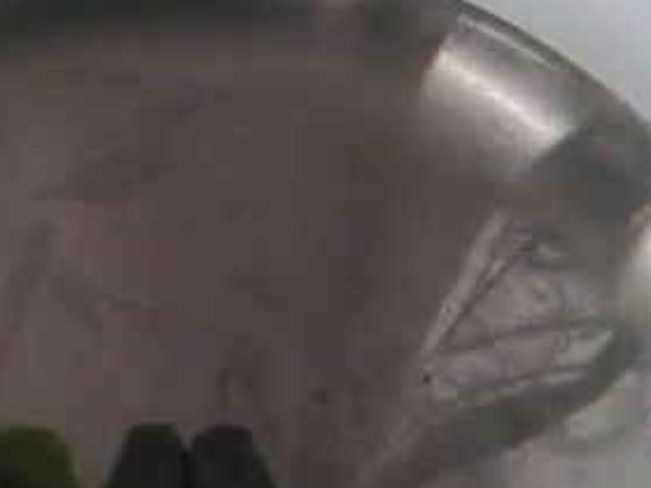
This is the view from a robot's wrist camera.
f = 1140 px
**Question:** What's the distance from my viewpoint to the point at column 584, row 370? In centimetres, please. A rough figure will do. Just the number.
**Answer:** 24

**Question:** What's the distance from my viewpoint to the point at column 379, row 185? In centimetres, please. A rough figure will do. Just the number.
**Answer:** 22

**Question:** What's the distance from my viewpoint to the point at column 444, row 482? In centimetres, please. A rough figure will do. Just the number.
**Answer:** 22

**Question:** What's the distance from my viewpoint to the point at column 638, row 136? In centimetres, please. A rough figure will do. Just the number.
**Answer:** 24

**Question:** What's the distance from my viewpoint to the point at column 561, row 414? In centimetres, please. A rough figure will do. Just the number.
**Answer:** 23

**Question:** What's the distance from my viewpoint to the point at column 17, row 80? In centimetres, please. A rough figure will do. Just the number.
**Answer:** 20

